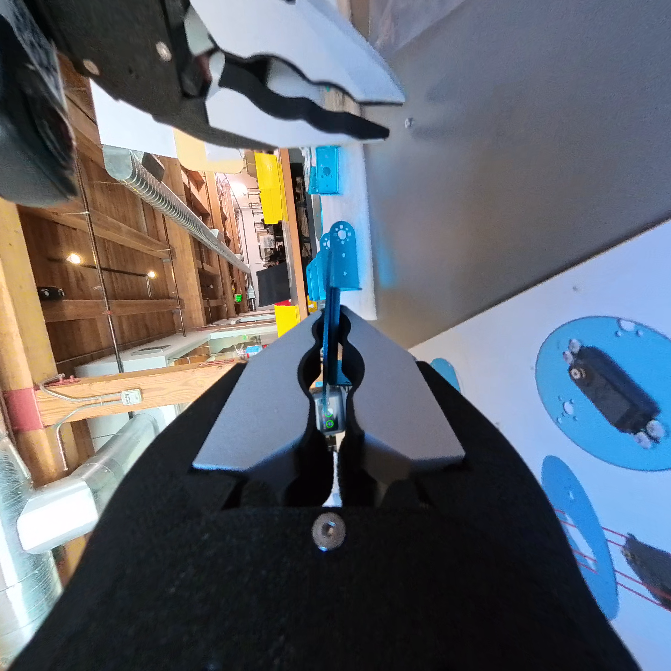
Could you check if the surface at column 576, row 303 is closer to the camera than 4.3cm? no
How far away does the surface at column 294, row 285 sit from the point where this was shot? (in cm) Depth: 119.8cm.
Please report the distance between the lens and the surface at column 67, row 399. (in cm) Roughly 219.1cm from the viewpoint.
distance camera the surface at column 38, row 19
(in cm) About 11.7cm.
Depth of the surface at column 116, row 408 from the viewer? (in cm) Estimated at 228.0cm.
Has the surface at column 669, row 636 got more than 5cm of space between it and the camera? yes
